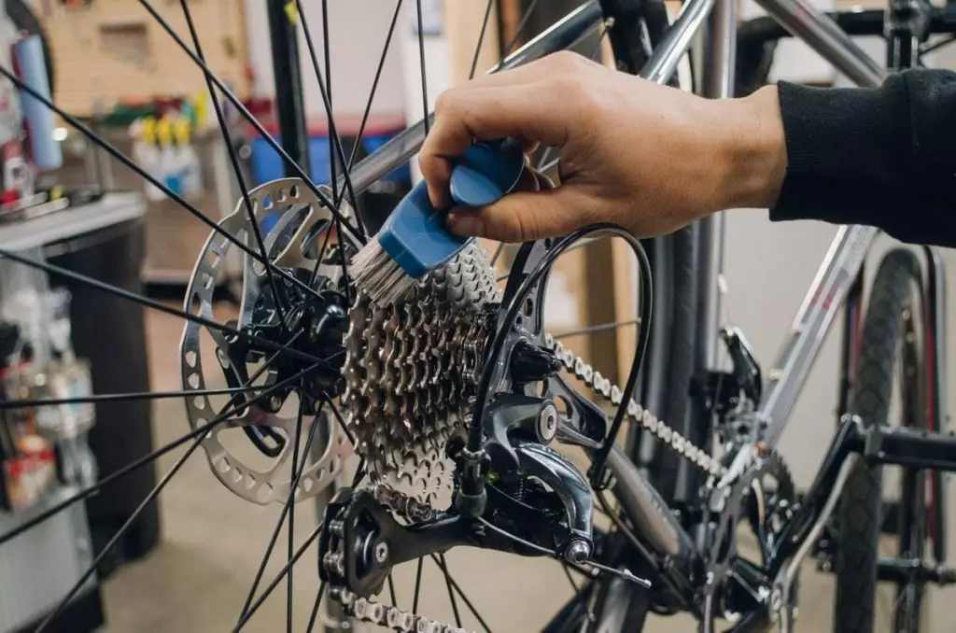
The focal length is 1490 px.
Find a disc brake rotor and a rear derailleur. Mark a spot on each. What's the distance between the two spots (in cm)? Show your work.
Disc brake rotor: pixel (257, 319), depth ≈ 73.3 cm
Rear derailleur: pixel (505, 520), depth ≈ 69.1 cm
Gap in the image plane ≈ 15.3 cm
Depth gap = 73.3 - 69.1 = 4.2 cm
Distance = √(gap in the image plane² + depth gap²) = √(15.3² + 4.2²) = 15.9 cm
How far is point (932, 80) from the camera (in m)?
0.687
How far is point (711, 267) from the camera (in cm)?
97.2
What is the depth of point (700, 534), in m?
0.940
